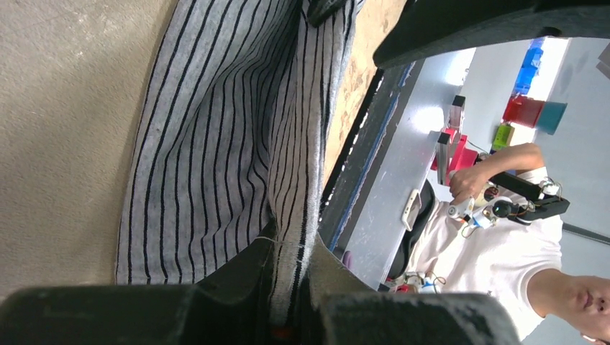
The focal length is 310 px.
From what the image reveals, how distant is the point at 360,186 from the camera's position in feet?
1.25

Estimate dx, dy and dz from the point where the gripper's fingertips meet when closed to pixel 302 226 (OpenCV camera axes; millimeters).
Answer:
(5, -8, -51)

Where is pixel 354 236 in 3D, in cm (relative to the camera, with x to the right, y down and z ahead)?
(6.2, 8.6, 42.8)

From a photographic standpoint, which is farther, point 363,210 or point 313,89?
point 363,210

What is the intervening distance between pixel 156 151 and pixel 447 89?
712 millimetres

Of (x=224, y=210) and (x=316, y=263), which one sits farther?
(x=224, y=210)

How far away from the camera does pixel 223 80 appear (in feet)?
0.45

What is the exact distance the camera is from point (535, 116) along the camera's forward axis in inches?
93.99

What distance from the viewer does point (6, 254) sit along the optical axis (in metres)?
0.10

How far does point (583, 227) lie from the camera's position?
223.6 centimetres

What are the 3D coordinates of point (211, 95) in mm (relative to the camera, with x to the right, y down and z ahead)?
(-43, -35, 135)

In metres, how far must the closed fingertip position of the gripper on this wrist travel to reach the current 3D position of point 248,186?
0.03

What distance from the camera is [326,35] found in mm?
127

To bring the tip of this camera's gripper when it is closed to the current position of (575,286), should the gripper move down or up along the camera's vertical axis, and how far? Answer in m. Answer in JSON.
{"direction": "down", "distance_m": 0.266}

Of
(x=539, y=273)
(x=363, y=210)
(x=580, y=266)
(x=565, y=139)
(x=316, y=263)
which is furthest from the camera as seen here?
(x=565, y=139)

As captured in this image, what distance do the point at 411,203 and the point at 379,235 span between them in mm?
170

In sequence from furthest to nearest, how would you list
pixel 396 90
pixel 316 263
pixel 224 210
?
pixel 396 90 > pixel 224 210 > pixel 316 263

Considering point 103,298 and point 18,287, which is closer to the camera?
point 103,298

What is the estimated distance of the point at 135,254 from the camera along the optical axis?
0.425 ft

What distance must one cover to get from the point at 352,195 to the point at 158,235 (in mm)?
269

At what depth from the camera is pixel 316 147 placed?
0.10 meters

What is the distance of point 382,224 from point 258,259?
490mm

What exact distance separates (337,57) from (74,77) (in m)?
0.09

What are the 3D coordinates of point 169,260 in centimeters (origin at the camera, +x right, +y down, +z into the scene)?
(-6.2, 3.9, 13.8)

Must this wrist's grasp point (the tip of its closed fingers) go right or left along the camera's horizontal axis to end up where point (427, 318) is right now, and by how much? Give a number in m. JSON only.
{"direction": "right", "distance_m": 0.019}

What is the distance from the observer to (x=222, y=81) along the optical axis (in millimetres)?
137

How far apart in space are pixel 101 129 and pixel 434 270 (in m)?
1.10
